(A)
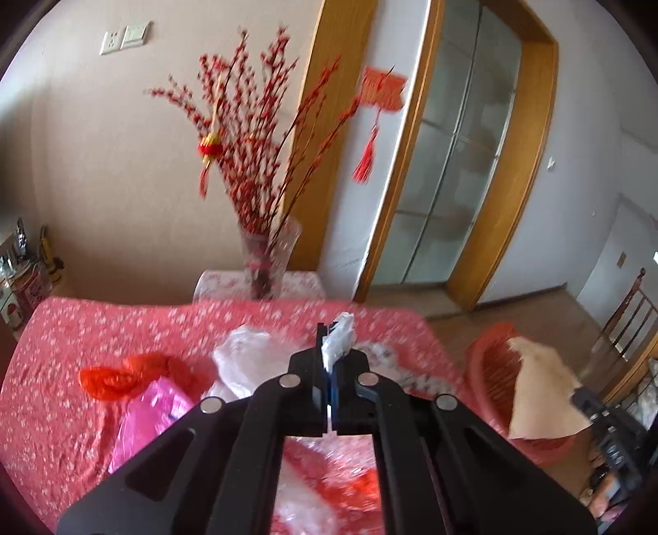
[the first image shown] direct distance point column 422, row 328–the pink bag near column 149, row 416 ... 15.8in
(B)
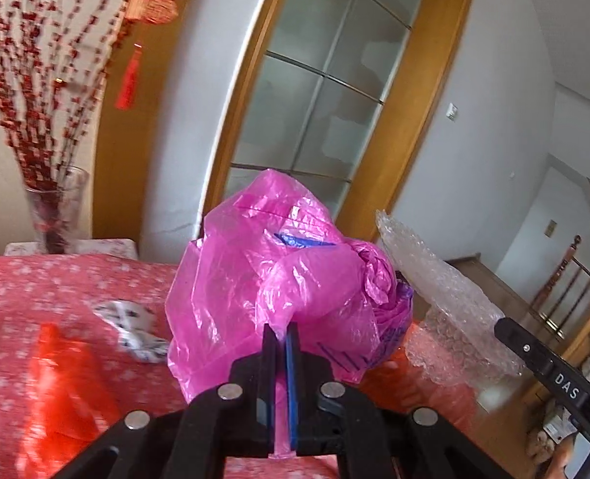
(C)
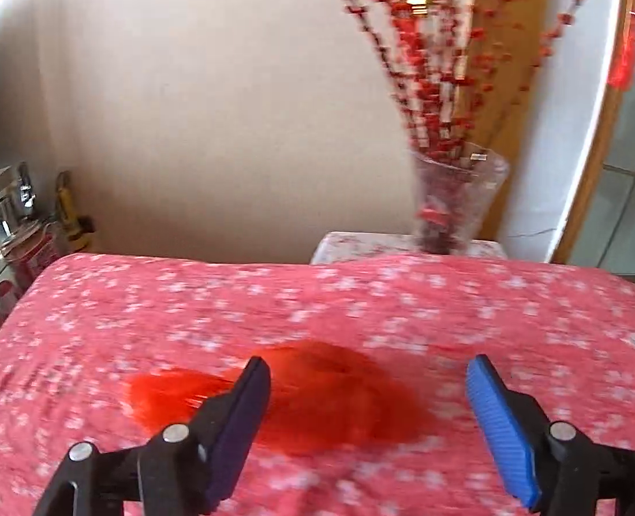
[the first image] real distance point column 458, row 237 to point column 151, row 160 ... 69.3in
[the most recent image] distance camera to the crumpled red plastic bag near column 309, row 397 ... 5.8in
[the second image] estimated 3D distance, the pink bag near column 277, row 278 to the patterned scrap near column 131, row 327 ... 7.9in
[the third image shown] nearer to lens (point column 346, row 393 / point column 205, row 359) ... Point column 346, row 393
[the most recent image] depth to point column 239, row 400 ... 3.5in
